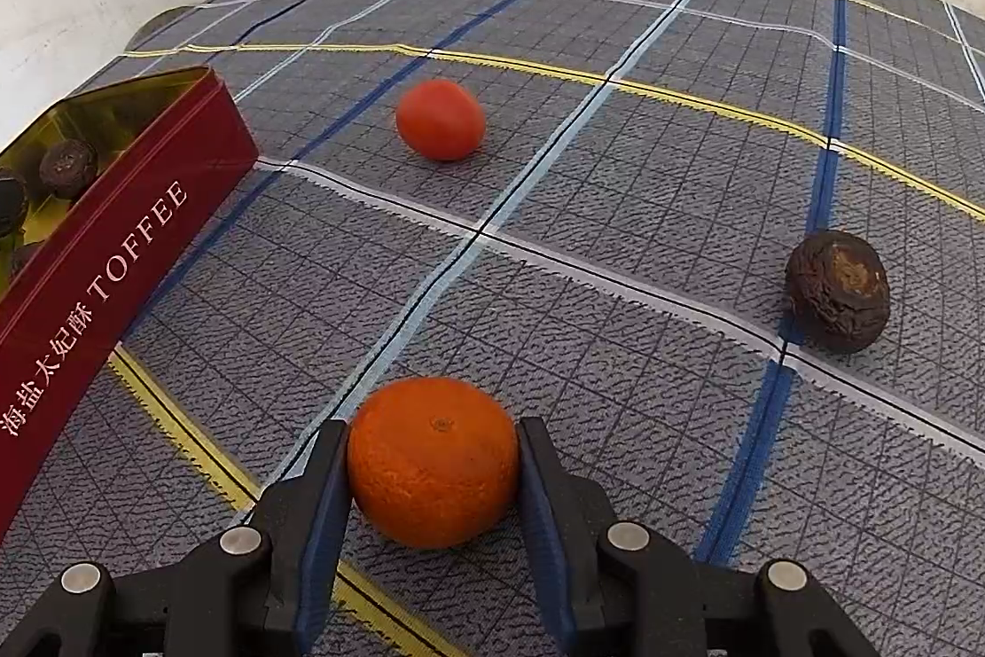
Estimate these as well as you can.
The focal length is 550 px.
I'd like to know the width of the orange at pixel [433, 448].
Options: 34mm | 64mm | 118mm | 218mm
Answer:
34mm
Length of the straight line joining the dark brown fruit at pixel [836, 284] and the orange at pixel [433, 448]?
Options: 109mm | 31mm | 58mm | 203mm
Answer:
109mm
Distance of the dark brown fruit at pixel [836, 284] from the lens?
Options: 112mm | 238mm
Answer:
112mm
